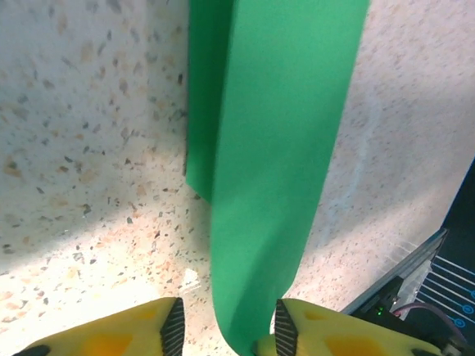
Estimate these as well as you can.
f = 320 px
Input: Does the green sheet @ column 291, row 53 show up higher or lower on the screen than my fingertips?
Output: In the image, the green sheet @ column 291, row 53 appears higher than the fingertips.
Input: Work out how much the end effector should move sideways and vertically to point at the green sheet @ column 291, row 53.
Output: Shift 2.5 cm to the right and 6.6 cm up.
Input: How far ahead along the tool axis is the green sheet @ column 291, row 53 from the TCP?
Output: Approximately 7.5 cm.
